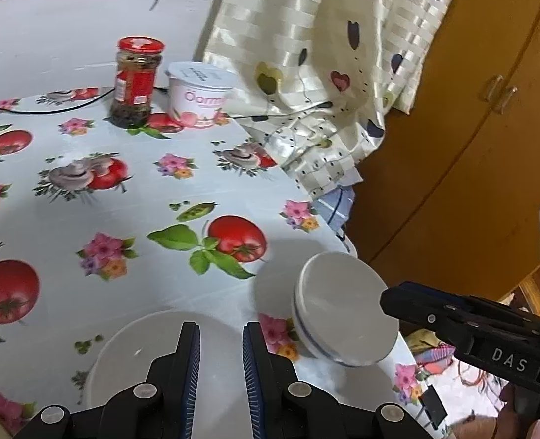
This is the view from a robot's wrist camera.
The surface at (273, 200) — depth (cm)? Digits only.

41.2

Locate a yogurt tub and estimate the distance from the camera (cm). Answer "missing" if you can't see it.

(201, 93), 42.9 cm

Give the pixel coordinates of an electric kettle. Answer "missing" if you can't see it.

missing

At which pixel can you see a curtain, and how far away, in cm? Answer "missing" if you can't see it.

(319, 46), 61.6 cm

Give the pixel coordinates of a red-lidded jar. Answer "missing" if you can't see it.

(136, 81)

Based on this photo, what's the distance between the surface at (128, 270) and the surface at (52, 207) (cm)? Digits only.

12.1

